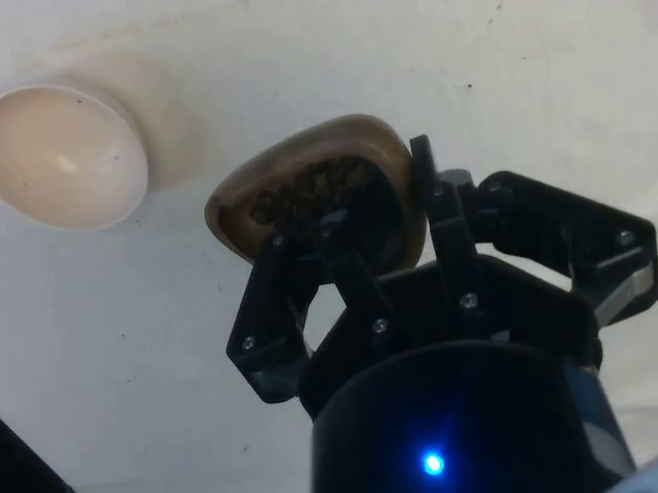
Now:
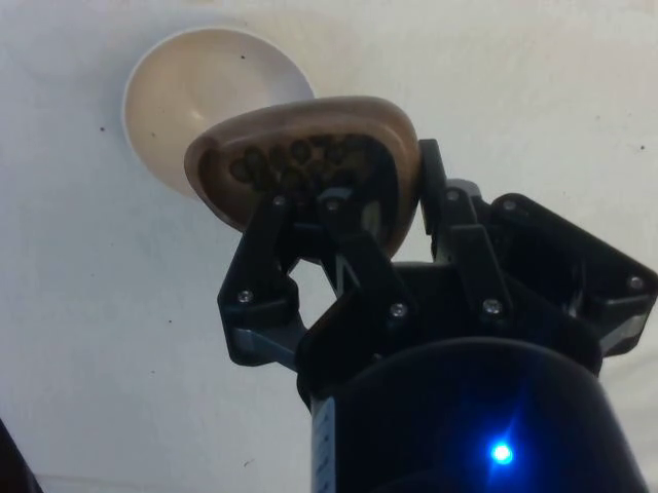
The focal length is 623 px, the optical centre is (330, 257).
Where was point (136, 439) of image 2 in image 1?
[143, 444]
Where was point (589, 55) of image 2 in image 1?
[378, 19]
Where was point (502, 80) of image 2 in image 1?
[310, 63]
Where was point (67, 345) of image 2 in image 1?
[52, 373]
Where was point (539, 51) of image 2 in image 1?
[330, 29]
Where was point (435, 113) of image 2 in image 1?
[265, 106]
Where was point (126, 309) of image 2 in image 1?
[85, 333]
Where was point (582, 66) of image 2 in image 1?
[376, 30]
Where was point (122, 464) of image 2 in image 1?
[142, 469]
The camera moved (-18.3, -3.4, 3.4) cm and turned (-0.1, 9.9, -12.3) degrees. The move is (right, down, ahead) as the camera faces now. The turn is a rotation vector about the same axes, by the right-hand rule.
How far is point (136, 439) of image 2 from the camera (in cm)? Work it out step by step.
Match in image 1: (143, 444)
Lens distortion: small
Without the rotation = (143, 444) rotated by (0.1, -9.9, 12.3) degrees = (-21, 398)
Parallax in x = -21 - 136 = -157 px
Pixels from centre = -21 - 330 = -351 px
Depth = (focal length * move right - pixels from centre * move ahead) / parallax = (623 * (-18.3) - (-351) * 3.4) / (-157) = (-11400.9 - (-1193.4)) / (-157) = -10207.5 / (-157) = 65.0 cm
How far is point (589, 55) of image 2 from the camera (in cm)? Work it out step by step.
Match in image 1: (378, 19)
Lens distortion: small
Without the rotation = (378, 19) rotated by (0.1, -9.9, 12.3) degrees = (321, 23)
Parallax in x = 321 - 589 = -268 px
Pixels from centre = 321 - 330 = -9 px
Depth = (focal length * move right - pixels from centre * move ahead) / parallax = (623 * (-18.3) - (-9) * 3.4) / (-268) = (-11400.9 - (-30.6)) / (-268) = -11370.3 / (-268) = 42.4 cm
